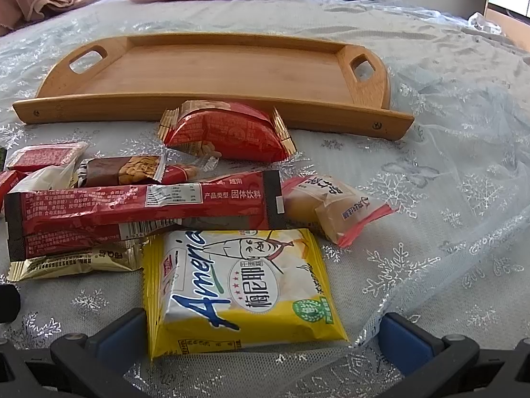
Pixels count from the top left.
- Which is nearer to us in this shot, the wooden two-handled tray or the yellow square snack packet? Answer in a sentence.
- The yellow square snack packet is in front.
- Would the yellow square snack packet make it through a 6.2 inches-wide passage? (Y/N)
- Y
- How far does the camera sit from the snowflake-patterned bed sheet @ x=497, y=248? I need it in inches. Answer in a sentence.
- It's about 6.6 inches away.
